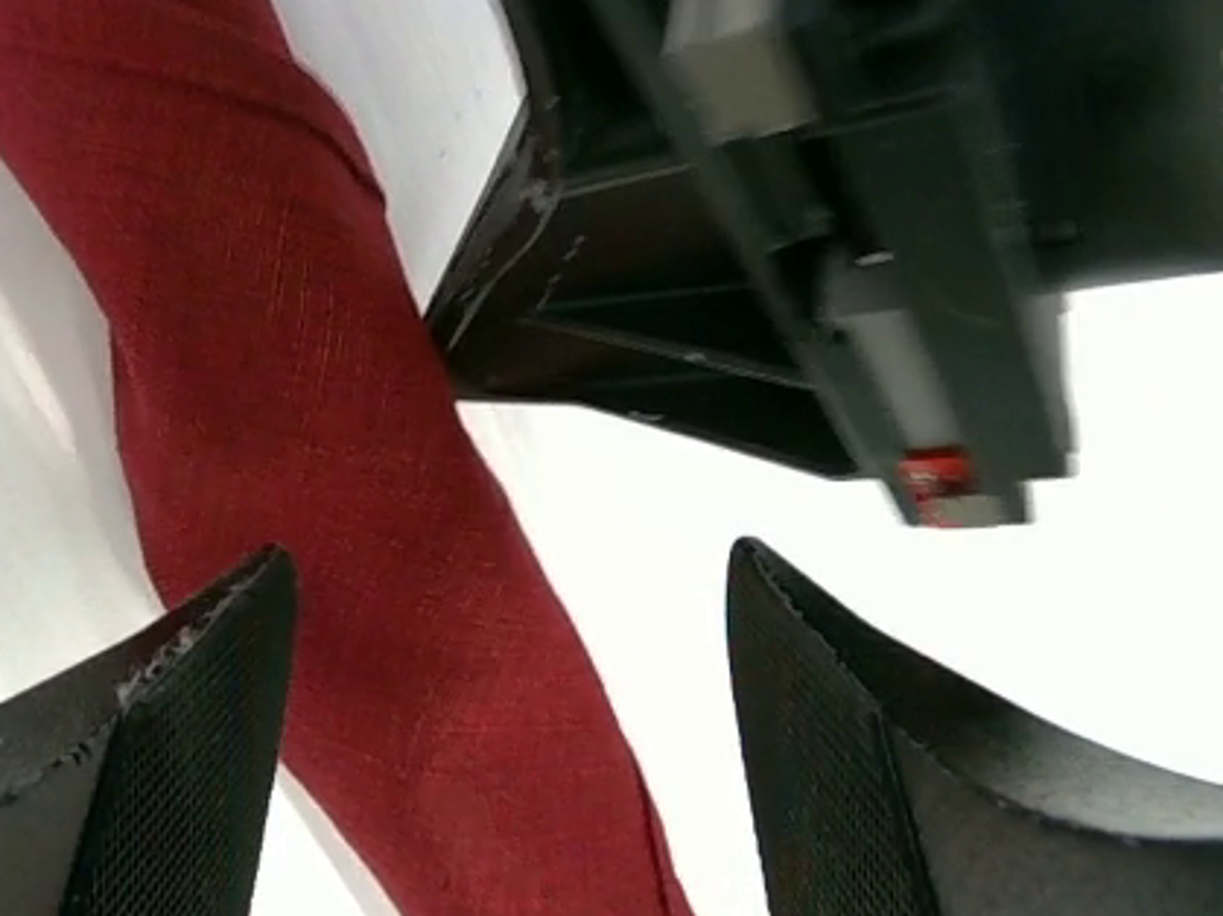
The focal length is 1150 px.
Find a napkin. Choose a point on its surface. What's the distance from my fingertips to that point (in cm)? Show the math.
Where the fingertips would meet: pixel (499, 559), depth: about 14.9 cm
Napkin: pixel (296, 383), depth: about 16.1 cm
Forward = object depth - fingertip depth = 16.1 - 14.9 = 1.2 cm
Right of the fingertips: about -2.9 cm
Down from the fingertips: about -2.3 cm
Straight-line distance = sqrt(forward^2 + right^2 + down^2) = sqrt(1.2^2 + (-2.9)^2 + (-2.3)^2) = 3.9 cm
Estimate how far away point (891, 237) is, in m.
0.098
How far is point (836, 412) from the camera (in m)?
0.125
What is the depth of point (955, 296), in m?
0.102
